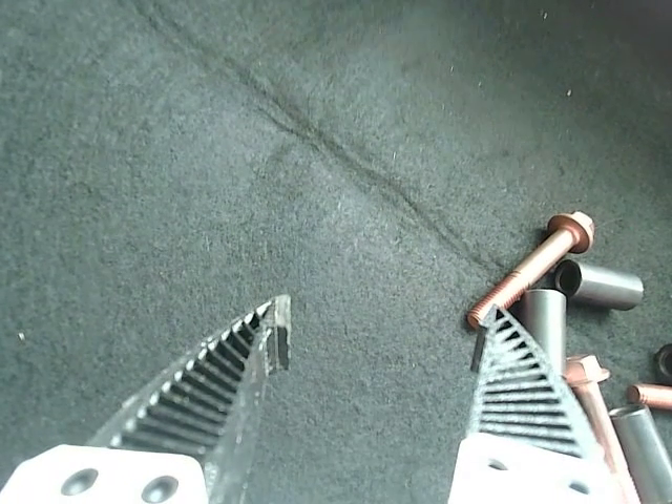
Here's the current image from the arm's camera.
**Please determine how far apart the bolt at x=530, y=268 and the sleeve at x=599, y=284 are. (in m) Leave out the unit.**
0.029

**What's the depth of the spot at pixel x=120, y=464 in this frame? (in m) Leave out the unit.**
0.073

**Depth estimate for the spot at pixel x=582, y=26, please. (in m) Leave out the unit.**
0.264

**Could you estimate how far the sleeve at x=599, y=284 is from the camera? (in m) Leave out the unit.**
0.192

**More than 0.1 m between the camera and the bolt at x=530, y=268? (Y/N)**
Y

